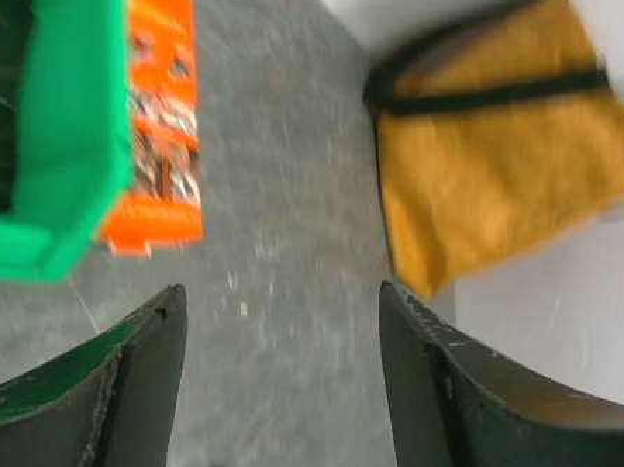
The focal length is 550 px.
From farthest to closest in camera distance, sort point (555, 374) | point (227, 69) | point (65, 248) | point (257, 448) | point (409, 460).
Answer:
point (555, 374) > point (227, 69) > point (257, 448) > point (65, 248) > point (409, 460)

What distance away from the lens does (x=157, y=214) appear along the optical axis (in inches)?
12.66

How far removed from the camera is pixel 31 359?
270 mm

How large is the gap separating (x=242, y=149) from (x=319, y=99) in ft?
0.509

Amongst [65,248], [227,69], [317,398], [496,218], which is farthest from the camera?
[496,218]

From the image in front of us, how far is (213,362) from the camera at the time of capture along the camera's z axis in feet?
1.248

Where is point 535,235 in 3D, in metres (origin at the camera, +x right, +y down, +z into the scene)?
(0.250, 0.002, 0.628)

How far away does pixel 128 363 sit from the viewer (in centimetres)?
9.3

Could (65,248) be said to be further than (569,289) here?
No

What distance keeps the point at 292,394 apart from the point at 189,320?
13.2 centimetres

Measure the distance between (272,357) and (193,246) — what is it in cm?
11.8

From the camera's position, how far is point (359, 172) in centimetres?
62.3

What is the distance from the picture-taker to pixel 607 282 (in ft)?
2.528

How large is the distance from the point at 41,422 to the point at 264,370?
376 millimetres

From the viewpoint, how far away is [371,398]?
1.862ft

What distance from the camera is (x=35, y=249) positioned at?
0.235m

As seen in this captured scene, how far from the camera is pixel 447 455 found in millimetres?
88

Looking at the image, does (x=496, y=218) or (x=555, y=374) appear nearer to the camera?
(x=496, y=218)

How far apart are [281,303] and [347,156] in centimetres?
21.2

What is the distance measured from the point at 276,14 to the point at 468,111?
0.740 feet

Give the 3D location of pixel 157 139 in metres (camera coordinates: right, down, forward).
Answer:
(-0.094, -0.057, 0.330)

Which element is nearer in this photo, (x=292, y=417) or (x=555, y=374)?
(x=292, y=417)

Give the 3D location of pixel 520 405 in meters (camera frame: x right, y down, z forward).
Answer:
(0.026, 0.022, 0.071)
